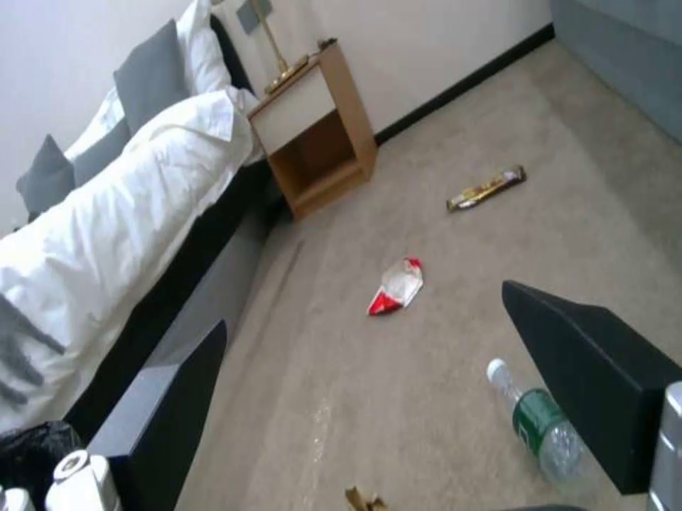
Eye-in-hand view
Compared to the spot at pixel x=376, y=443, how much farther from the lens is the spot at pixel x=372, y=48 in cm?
About 100 centimeters further away.
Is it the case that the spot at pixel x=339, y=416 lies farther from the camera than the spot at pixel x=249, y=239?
no
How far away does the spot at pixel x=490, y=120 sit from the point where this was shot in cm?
Depth: 123 centimeters.
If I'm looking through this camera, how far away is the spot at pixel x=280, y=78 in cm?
It's 146 centimeters away.
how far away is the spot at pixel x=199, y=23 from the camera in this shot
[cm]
162 centimeters.
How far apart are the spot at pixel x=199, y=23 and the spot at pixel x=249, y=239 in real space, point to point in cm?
Approximately 80 centimeters.
